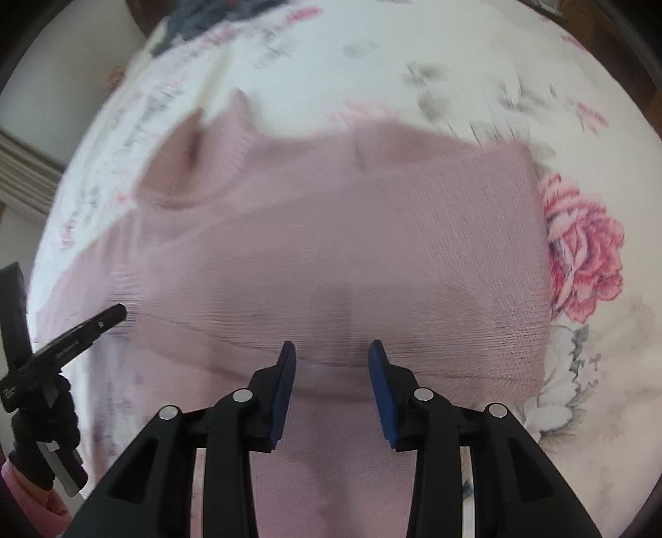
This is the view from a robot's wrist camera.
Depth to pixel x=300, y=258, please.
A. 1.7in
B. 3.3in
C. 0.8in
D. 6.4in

D

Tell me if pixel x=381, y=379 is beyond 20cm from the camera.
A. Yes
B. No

B

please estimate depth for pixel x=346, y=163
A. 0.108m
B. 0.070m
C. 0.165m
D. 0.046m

C

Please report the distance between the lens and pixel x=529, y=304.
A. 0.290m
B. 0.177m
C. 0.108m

C

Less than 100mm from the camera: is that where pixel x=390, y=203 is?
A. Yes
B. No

B

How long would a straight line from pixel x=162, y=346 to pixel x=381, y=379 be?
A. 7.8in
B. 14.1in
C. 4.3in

A

